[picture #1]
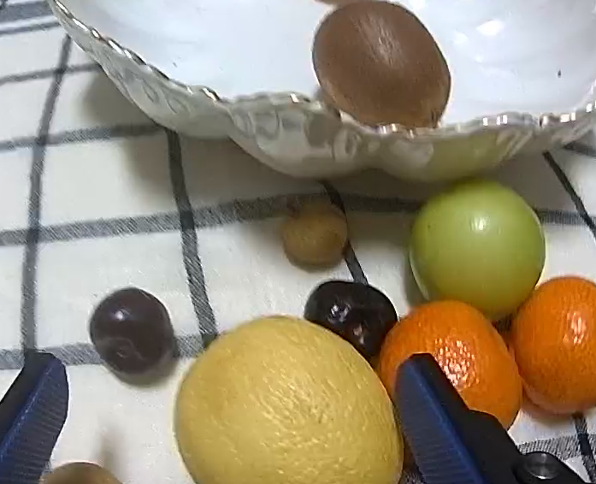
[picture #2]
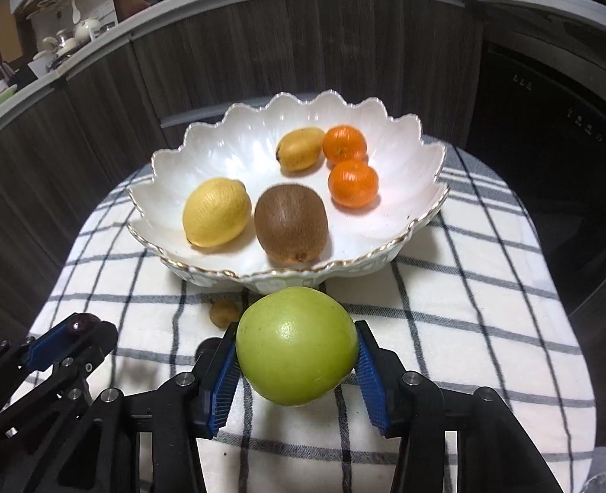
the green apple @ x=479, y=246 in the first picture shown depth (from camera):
0.157 metres
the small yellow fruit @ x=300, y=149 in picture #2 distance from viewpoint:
0.268 metres
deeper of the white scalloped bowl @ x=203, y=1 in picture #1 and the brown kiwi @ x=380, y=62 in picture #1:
The white scalloped bowl
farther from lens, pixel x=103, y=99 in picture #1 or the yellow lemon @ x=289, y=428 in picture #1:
Pixel x=103, y=99 in picture #1
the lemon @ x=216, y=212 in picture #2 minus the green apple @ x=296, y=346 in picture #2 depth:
0.113 metres
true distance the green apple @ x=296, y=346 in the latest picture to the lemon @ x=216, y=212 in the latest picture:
0.143 metres
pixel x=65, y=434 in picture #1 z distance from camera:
0.147 metres
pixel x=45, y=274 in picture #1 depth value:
0.179 metres
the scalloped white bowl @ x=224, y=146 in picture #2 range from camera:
0.305 metres
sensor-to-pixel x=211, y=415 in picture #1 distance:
0.114 metres
